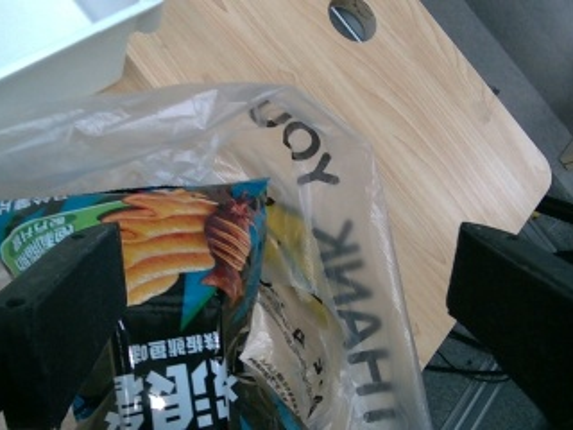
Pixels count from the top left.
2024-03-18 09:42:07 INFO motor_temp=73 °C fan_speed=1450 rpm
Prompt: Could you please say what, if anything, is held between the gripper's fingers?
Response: Nothing appears to be held

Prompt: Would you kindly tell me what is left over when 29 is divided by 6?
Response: The remainder is 5.

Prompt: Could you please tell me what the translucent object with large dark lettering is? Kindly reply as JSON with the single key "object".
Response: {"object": "plastic bag"}

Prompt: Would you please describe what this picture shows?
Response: Snack packets sit inside a translucent plastic bag on a light wooden table, with a white container at the upper left and two dark gripper fingers at the sides.

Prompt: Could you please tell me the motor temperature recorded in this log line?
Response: 73 °C

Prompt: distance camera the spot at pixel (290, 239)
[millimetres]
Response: 257 millimeters

